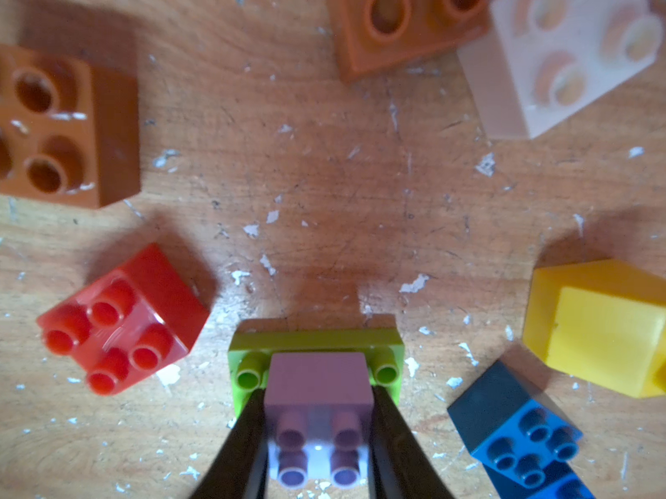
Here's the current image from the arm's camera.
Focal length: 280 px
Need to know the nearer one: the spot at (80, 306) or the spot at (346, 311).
spot at (80, 306)

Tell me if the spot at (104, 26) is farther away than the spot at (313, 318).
no

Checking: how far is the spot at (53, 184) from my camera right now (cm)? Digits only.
6.3

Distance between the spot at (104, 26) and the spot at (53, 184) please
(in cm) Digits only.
4.2

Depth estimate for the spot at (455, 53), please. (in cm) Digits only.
8.1

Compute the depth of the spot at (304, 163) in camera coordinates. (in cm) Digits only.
8.8

